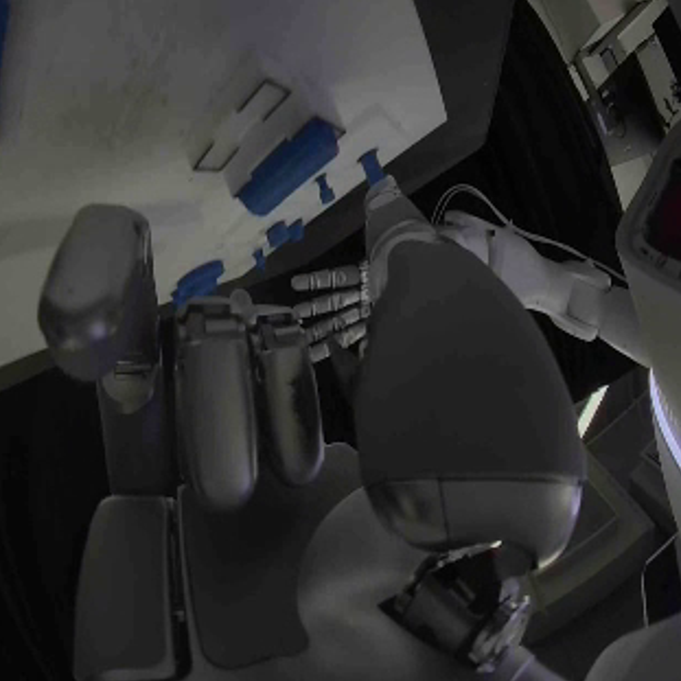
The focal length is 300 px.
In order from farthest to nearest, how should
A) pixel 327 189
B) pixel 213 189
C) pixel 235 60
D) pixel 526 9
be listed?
pixel 526 9, pixel 327 189, pixel 213 189, pixel 235 60

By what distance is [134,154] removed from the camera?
102 millimetres

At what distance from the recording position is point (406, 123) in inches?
9.69

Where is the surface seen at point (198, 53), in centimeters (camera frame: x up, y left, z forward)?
(8.2, 5.3, 7.8)

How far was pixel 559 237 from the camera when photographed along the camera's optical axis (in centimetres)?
106.2

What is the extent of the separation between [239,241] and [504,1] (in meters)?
0.30

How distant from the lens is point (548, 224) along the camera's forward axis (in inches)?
42.33

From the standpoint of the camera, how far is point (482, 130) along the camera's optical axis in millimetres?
455

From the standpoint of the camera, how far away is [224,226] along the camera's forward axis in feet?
0.80

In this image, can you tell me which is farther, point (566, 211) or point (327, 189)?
point (566, 211)

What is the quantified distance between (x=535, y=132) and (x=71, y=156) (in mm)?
1473

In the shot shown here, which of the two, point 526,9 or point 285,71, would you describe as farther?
point 526,9

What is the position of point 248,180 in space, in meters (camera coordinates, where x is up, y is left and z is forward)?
(0.073, 0.053, 0.153)

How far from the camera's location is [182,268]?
0.27 m

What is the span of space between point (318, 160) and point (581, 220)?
56.03 inches

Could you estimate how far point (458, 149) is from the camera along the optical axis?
50.4cm

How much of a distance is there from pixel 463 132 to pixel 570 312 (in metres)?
0.36

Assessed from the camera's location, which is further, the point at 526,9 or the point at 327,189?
the point at 526,9

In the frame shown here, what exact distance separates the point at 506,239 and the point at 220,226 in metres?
0.46

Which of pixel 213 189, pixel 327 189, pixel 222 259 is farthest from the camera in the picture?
pixel 222 259

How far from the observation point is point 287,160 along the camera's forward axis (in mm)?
138

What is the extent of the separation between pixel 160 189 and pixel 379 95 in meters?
0.15

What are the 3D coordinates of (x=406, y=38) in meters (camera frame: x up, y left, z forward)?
(0.137, -0.040, 0.129)
